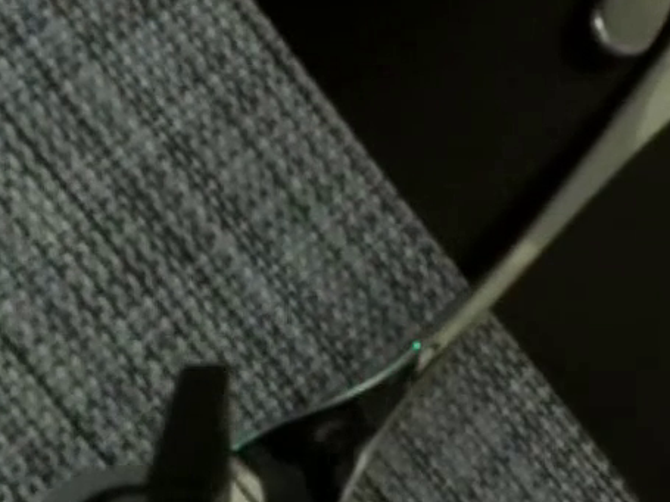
(1) More than 5.2 inches between the camera and the spot at 398,367?
Solution: Yep
(2) From the silvery utensil at 616,145, how far is the spot at 254,36?
Solution: Roughly 2.7 inches
